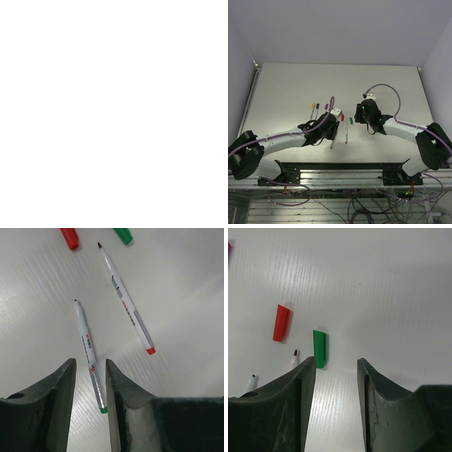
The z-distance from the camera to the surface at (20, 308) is 18 cm.
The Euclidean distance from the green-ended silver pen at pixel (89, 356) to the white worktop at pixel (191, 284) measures 15 cm.
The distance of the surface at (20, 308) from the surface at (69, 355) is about 7 cm.
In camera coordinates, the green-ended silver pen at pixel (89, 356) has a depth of 20 cm.
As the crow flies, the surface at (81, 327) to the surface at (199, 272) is 15 cm.
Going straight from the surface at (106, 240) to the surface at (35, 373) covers 16 cm.
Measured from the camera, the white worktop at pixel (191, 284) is 22 cm away.
